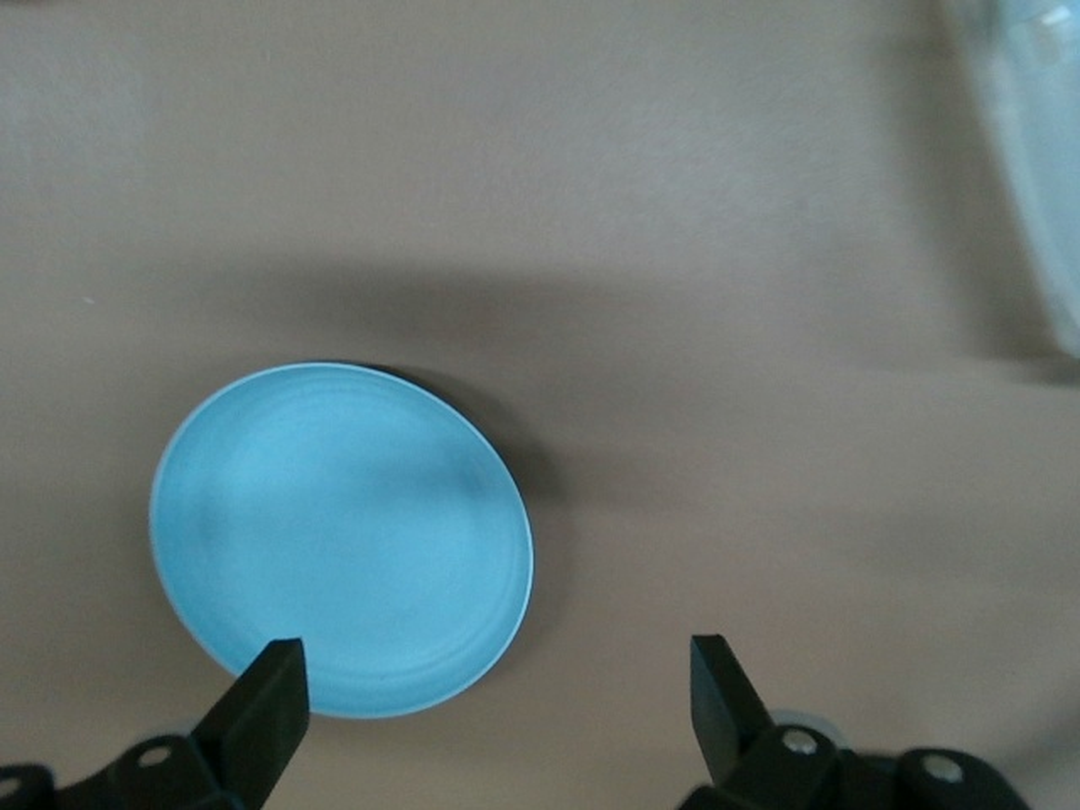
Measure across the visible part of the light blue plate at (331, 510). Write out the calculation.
True size ~ 20.4 cm
Edges: (164, 454), (520, 621)
Size in the image = sqrt((520 - 164)**2 + (621 - 454)**2) = 393 px
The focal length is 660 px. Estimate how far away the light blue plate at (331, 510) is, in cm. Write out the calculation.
Depth = focal length * true size / size in the image = 660 * 20.4 / 393 = 34.3 cm
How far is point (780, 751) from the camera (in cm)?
10.1
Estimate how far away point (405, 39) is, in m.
0.290
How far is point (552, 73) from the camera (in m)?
0.289
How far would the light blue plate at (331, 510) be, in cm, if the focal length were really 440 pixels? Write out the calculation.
Depth = focal length * true size / size in the image = 440 * 20.4 / 393 = 22.8 cm
